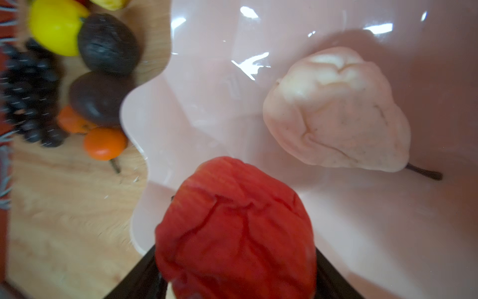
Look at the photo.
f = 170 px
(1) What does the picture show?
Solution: A gripper's dark fingers are around a wrinkled red object by a pale, wavy-edged dish holding a pale pear-like object, with assorted fruit on a wooden surface beside it.
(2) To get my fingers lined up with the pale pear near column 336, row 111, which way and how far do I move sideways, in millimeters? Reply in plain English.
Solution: That's 54 millimeters right.
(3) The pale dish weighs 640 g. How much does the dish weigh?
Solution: The dish weighs 640 g.
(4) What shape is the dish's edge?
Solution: The dish's edge is wavy, with rounded scallops.
